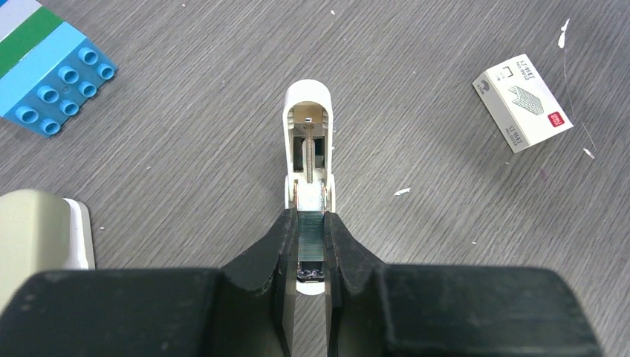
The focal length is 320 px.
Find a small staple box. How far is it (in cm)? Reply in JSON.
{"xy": [521, 103], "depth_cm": 19.3}
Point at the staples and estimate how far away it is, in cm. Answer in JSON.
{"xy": [312, 236], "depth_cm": 15.9}
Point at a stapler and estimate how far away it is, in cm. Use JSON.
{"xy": [309, 97], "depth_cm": 13.2}
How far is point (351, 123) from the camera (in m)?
0.207
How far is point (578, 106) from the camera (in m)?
0.211
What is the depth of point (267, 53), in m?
0.220
